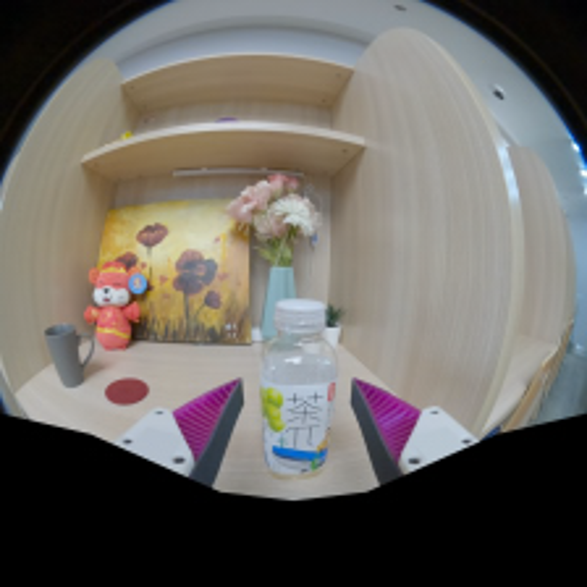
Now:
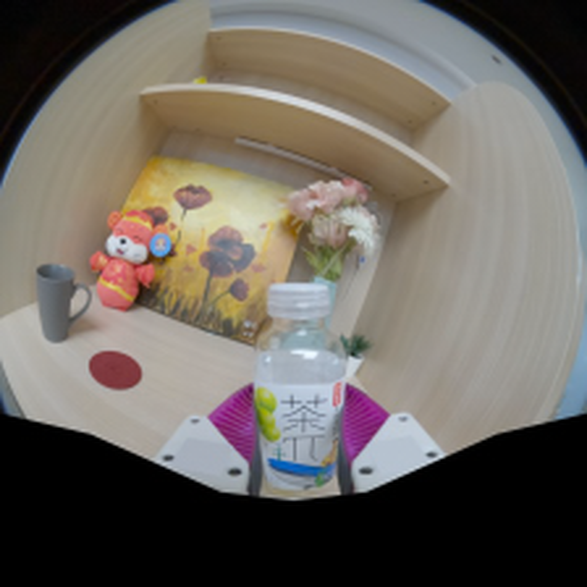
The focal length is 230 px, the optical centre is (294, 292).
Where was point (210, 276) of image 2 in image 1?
[186, 296]
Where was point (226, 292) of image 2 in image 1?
[203, 305]
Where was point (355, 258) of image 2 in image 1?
[307, 240]
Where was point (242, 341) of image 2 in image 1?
[229, 343]
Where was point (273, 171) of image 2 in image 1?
[213, 189]
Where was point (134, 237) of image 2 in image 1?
[114, 284]
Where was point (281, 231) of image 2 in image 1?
[233, 239]
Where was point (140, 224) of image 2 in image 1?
[115, 272]
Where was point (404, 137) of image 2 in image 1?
[323, 116]
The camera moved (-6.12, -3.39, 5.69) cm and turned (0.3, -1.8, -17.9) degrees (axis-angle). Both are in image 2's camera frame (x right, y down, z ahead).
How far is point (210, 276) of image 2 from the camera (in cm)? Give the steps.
Same point in image 1: (186, 296)
Lens distortion: too large to triangulate
Depth by eye ≈ 50.1 cm
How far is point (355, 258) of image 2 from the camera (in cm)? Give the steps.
Same point in image 1: (307, 240)
Lens distortion: small
Corrected for the turn = (307, 240) rotated by (-0.3, 1.8, 17.9) degrees = (329, 249)
Disparity in x = 329 − 355 = -26 px
Pixels from centre = 329 − 294 = 35 px
Depth = (focal length × move right − pixels from centre × move ahead) ÷ disparity = (230 × (-6.12) − 35 × 5.69) ÷ (-26) = (-1407.6 − 199.15) ÷ (-26) = -1606.75 ÷ (-26) = 61.8 cm
